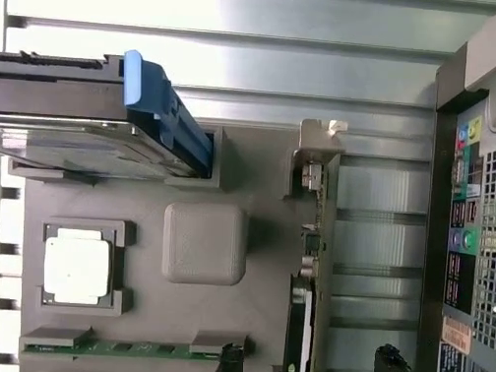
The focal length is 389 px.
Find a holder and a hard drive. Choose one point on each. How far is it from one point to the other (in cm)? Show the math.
Holder: at (205, 245), depth ≈ 13.6 cm
Hard drive: at (76, 142), depth ≈ 15.0 cm
Gap across the image ≈ 6.7 cm
Depth gap = 15.0 - 13.6 = 1.4 cm
Straight-line distance = √(gap across the image² + depth gap²) = √(6.7² + 1.4²) = 6.8 cm
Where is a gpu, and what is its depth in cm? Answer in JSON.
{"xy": [310, 285], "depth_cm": 20.8}
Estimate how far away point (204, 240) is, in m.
0.14
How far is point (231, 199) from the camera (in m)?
0.27
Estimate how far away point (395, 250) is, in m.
0.29
